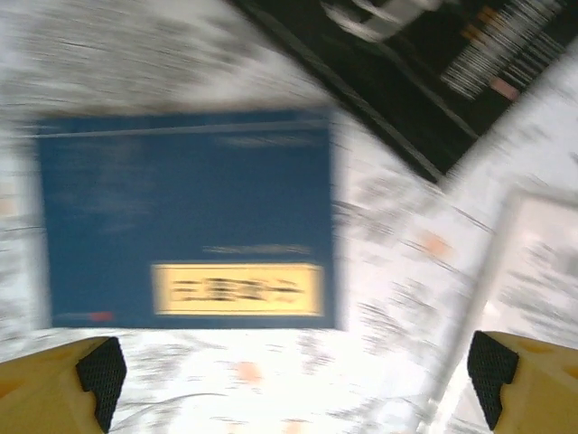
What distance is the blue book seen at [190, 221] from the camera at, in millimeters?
I'd say 204 millimeters.
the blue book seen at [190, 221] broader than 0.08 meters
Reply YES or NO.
YES
